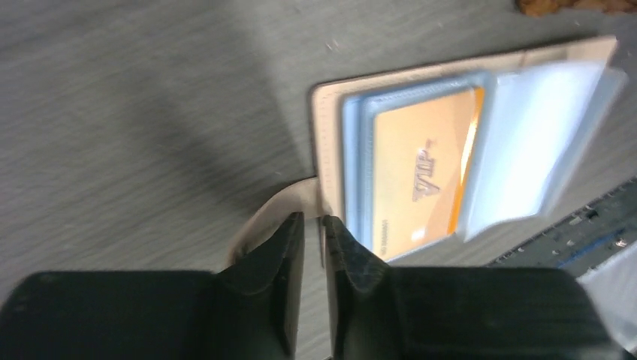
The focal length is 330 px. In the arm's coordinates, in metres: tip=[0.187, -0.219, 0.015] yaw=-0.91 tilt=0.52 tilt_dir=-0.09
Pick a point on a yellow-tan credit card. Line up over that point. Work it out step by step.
Yellow-tan credit card: pixel (423, 131)
Going straight down, the gripper lands at: (308, 216)
Gap right in the picture ≈ 0.054 m
Gap up in the picture ≈ 0.037 m
Picture right, in the arm's axes = (cos(yaw), sin(yaw)) = (cos(-0.91), sin(-0.91)) = (0.614, -0.790)
Picture up, in the arm's axes = (-sin(yaw), cos(yaw)) = (0.790, 0.614)
Move = gap right × picture right + gap up × picture up = 0.054 × (0.614, -0.790) + 0.037 × (0.790, 0.614) = (0.062, -0.020) m
Target = tip + move = (0.187, -0.219) + (0.062, -0.020) = (0.249, -0.239) m
Distance to move = √(0.062² + (-0.020)²) = 0.065 m
Lined up to begin with (within 0.02 m)? 0.065 ≥ 0.02, so no
